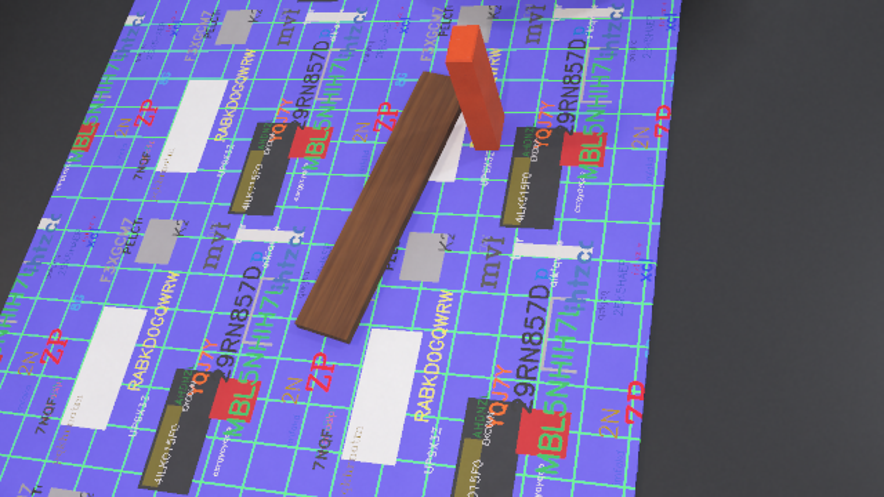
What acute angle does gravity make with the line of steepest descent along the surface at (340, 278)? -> 90°
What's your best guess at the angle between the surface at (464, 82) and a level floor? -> 90°
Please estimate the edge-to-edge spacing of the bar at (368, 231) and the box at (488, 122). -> 1.2cm
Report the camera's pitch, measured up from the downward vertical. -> 32°
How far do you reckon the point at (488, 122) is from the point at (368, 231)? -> 8.4cm
